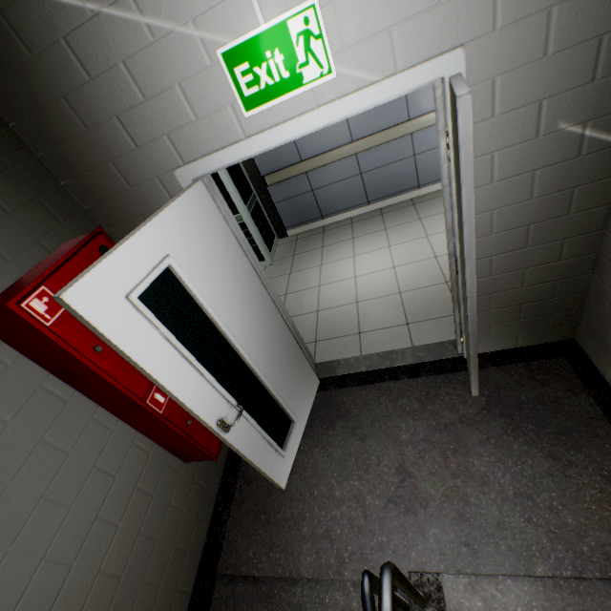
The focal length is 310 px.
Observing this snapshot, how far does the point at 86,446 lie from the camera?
1685 mm

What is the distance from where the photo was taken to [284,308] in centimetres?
271

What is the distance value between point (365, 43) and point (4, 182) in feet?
6.28

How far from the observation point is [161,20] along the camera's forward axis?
1336 mm

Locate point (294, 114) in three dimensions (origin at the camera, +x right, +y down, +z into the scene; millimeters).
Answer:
(-55, -962, 1535)

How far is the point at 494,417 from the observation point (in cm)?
222

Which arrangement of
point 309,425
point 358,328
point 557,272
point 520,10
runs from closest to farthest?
point 520,10, point 557,272, point 309,425, point 358,328

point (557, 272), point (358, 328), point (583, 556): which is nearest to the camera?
point (583, 556)

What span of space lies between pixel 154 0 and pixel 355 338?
282 cm

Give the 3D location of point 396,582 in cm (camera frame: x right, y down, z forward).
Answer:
(32, 98, 108)

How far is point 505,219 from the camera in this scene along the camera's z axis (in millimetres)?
1815

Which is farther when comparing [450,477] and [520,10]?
[450,477]

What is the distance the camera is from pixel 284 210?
5.34 metres

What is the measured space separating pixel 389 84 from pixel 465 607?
8.32 ft

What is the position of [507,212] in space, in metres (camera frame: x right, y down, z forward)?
(1.18, -0.54, 1.79)

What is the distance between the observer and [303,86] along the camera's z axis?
1.43 metres

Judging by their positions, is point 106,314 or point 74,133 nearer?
point 106,314

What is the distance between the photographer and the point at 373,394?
2703 mm

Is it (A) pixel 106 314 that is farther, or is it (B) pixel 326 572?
(B) pixel 326 572

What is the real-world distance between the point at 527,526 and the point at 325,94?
8.49 ft

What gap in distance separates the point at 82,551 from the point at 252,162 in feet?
15.7

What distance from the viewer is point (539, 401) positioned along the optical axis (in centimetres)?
219

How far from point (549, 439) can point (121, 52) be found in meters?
3.26
